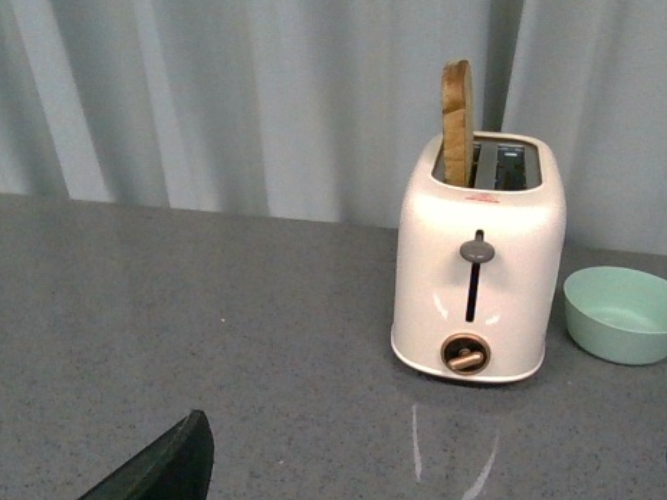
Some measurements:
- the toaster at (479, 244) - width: 0.120 m
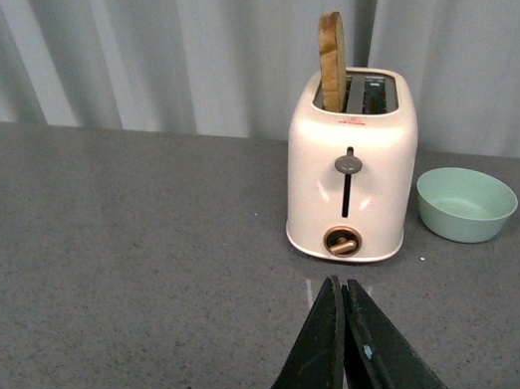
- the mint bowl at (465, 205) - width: 0.116 m
